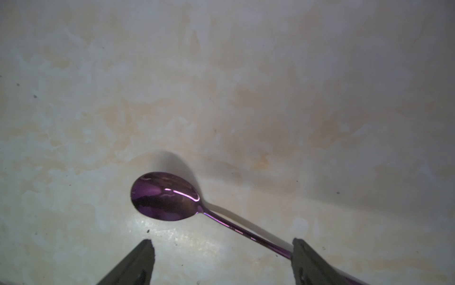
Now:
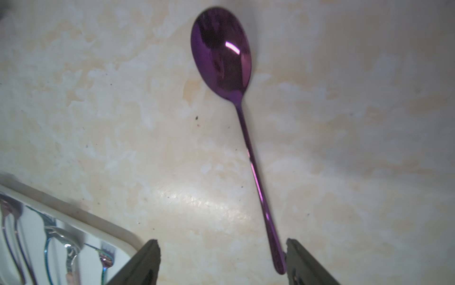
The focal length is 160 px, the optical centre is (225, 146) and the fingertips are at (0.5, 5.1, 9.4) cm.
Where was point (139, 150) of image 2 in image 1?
[90, 248]
